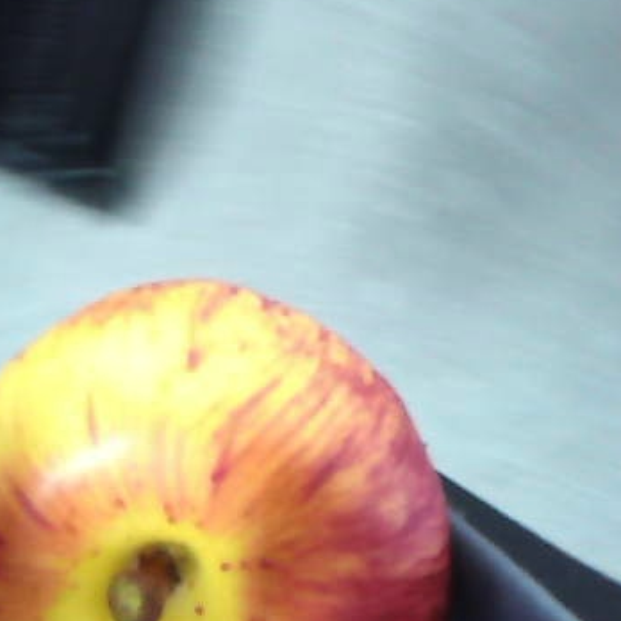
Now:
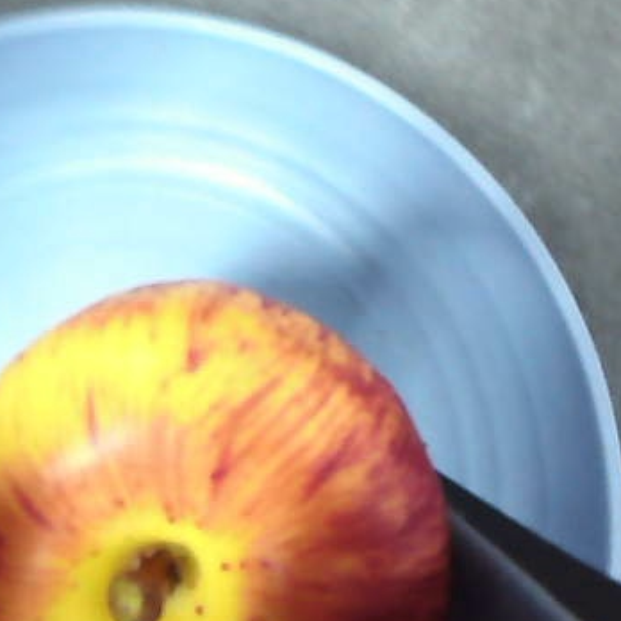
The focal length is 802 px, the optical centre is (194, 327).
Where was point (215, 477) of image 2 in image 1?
moved
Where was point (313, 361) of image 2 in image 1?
moved
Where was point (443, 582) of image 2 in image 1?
on the gripper
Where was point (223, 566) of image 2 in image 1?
moved
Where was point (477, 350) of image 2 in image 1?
out of view
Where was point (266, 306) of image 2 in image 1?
moved
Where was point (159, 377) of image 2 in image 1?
moved
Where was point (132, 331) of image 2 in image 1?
moved
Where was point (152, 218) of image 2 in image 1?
out of view
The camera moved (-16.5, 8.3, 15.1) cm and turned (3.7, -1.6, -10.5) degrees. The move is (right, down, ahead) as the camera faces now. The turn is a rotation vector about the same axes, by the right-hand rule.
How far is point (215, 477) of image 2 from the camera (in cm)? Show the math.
In image 1: it moved, so can't triangulate
Estimated depth ≈ 8.7 cm
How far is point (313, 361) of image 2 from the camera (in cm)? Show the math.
In image 1: it moved, so can't triangulate
Estimated depth ≈ 9.4 cm
